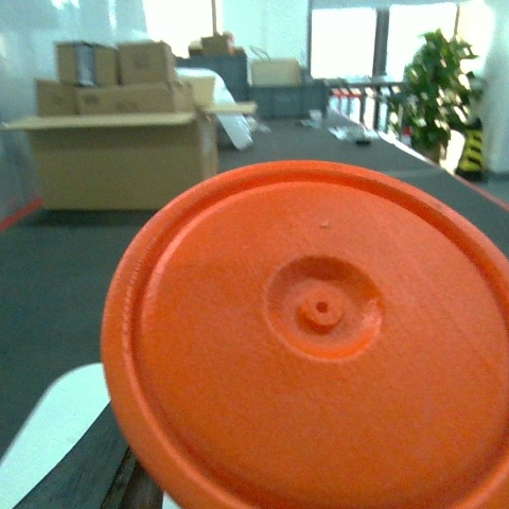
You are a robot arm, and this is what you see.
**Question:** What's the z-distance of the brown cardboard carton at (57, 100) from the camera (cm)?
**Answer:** 111.5 cm

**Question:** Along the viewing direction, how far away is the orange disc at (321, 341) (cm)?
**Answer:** 7.2 cm

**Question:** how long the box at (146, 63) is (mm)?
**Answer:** 144 mm

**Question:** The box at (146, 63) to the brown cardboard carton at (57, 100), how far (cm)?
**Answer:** 25.6 cm

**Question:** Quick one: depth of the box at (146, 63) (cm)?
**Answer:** 108.0 cm

